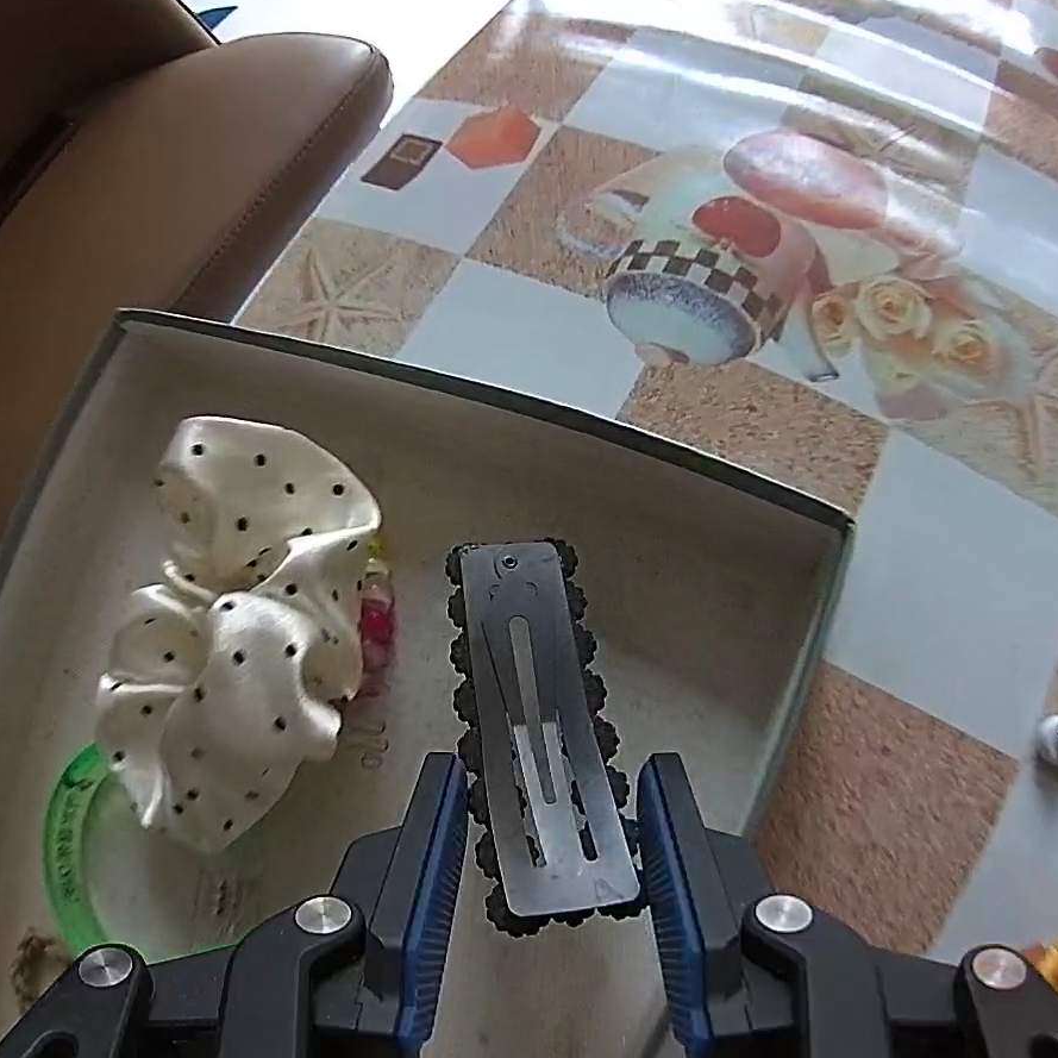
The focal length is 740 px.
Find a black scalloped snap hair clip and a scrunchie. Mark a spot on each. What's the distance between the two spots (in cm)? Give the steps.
Black scalloped snap hair clip: pixel (539, 736), depth ≈ 12.7 cm
Scrunchie: pixel (236, 652), depth ≈ 12.9 cm
Offset across the image ≈ 5.9 cm
Depth offset = 12.9 - 12.7 = 0.2 cm
Total distance = √(offset across the image² + depth offset²) = √(5.9² + 0.2²) = 5.9 cm
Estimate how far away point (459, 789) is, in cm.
11.1
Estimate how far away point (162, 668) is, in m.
0.15
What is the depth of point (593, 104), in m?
0.21
